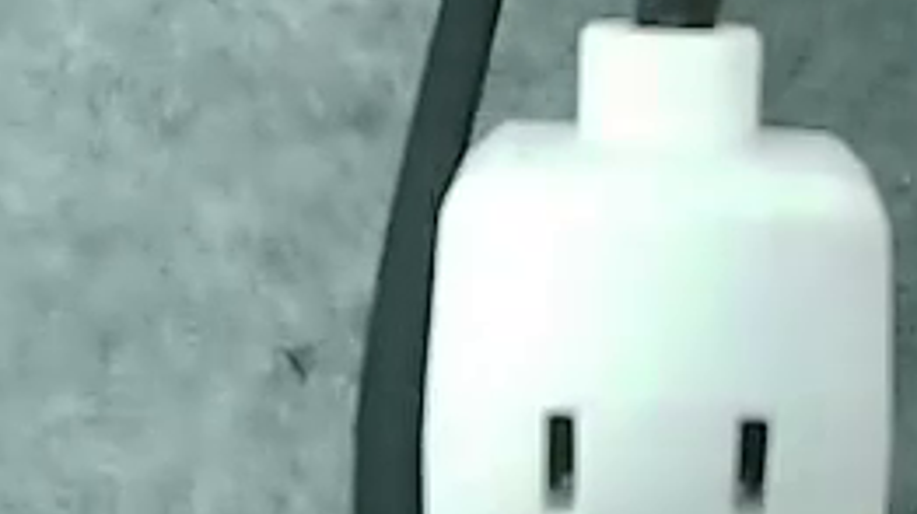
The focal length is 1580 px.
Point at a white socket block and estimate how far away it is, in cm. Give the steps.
Position in the image: (663, 281)
Edge pixels: (425, 440), (887, 450)
Apparent size = √((887 − 425)² + (450 − 440)²) = 462 px
Physical size ≈ 3.1 cm
Distance from the camera = focal length × physical size / apparent size = 1580 × 3.1 / 462 = 10.6 cm
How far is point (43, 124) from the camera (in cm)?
16.3
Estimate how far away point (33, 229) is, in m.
0.162
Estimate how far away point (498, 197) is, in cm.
10.6
